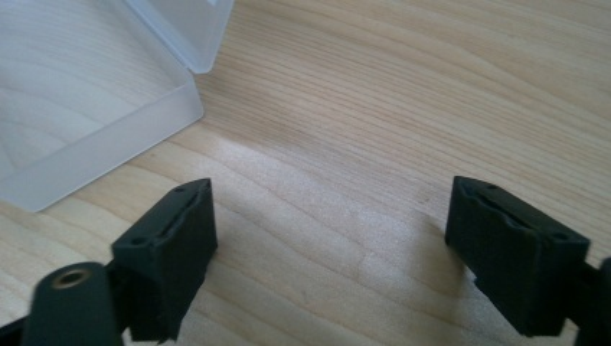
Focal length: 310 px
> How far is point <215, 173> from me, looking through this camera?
117 mm
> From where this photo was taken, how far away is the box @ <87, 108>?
133 mm
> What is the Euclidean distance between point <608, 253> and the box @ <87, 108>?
202 mm
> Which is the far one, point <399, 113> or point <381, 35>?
point <381, 35>
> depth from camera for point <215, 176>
116 mm
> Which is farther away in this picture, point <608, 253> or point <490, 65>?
point <490, 65>
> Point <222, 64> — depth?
146 mm
